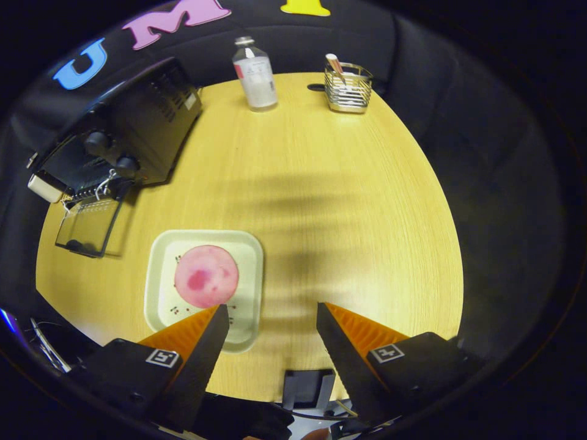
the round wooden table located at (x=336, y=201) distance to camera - 235 millimeters
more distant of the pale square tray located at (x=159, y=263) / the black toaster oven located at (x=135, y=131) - the pale square tray
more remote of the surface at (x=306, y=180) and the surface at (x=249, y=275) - the surface at (x=306, y=180)
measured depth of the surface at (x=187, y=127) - 300 millimeters
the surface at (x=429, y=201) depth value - 223 millimeters
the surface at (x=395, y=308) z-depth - 176 millimeters
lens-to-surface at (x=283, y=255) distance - 215 millimeters
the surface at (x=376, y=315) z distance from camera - 177 millimeters
